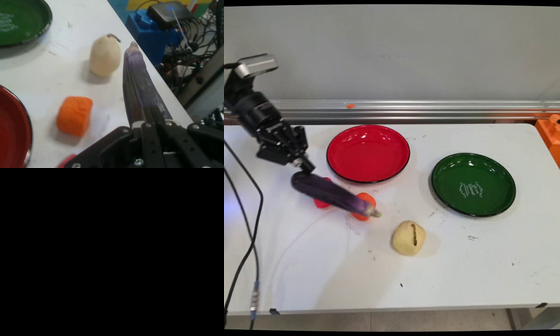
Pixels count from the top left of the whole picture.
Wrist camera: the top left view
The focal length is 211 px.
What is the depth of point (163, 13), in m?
1.03
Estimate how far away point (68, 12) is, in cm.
56.7
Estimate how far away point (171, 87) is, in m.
0.80
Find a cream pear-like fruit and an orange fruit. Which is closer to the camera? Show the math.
Cream pear-like fruit: at (105, 56), depth: about 39.7 cm
Orange fruit: at (74, 115), depth: about 32.1 cm
Compare the depths: 32.1 < 39.7
Closer to the camera: orange fruit
